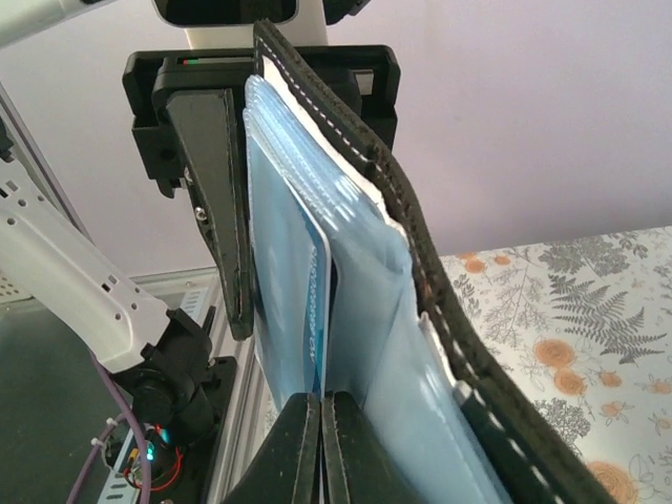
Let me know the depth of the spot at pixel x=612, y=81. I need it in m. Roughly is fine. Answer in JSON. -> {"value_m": 0.57}
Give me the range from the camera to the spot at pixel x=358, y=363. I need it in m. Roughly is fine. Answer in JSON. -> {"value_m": 0.08}
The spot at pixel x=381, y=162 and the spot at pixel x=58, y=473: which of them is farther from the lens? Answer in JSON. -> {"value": "spot at pixel x=58, y=473"}
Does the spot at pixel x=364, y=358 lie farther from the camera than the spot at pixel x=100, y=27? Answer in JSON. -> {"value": false}
